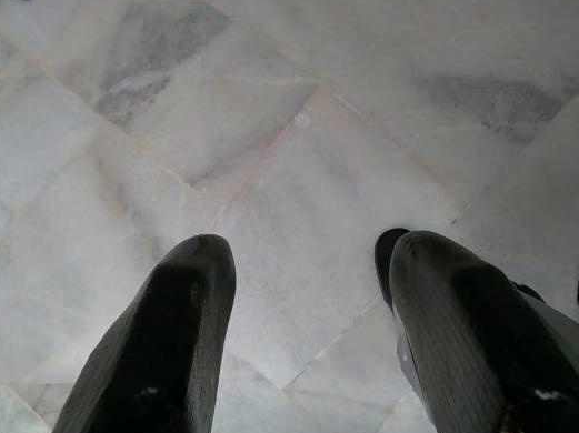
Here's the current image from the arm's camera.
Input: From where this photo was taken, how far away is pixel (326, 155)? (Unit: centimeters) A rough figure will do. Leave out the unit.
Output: 68
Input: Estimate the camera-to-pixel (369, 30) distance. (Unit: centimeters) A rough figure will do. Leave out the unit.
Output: 68
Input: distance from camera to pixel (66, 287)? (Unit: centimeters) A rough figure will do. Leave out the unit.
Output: 75
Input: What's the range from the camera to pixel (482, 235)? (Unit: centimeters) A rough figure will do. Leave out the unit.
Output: 64
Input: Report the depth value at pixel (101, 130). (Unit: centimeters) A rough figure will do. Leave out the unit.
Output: 75
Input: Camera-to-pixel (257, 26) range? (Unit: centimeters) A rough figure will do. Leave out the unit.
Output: 71
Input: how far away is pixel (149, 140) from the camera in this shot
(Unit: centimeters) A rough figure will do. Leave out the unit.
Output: 74
